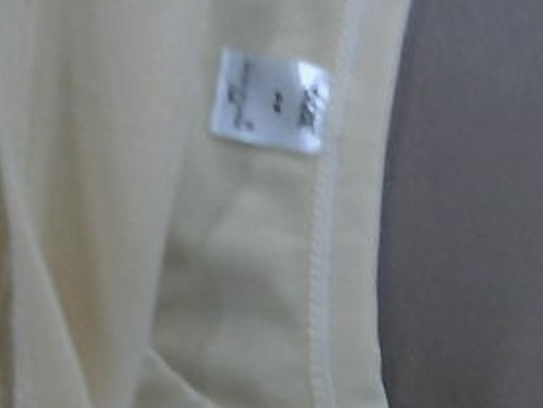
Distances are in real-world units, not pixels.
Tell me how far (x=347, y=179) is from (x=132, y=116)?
0.051m

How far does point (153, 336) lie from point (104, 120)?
0.048 metres

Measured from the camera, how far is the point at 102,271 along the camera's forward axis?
0.196 m

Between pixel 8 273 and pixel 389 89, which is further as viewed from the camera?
pixel 389 89

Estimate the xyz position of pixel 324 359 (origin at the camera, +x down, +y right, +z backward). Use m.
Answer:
(0.035, 0.012, -0.201)

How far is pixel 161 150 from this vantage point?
20.2cm

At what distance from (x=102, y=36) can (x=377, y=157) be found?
68 mm

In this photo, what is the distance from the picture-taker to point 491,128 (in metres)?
0.220

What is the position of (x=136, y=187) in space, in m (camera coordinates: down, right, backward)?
(-0.004, -0.030, -0.200)

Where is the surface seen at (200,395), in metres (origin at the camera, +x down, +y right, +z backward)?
(0.041, -0.015, -0.195)

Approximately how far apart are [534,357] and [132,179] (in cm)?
10.2

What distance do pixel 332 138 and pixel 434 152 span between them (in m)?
0.025

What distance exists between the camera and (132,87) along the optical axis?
0.661 feet

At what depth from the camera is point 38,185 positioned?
196 millimetres

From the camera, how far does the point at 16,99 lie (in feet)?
0.644

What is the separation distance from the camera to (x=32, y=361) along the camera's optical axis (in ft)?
0.590

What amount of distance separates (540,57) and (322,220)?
0.231ft

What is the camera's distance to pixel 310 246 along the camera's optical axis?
0.206 meters

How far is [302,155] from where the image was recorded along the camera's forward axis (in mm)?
212
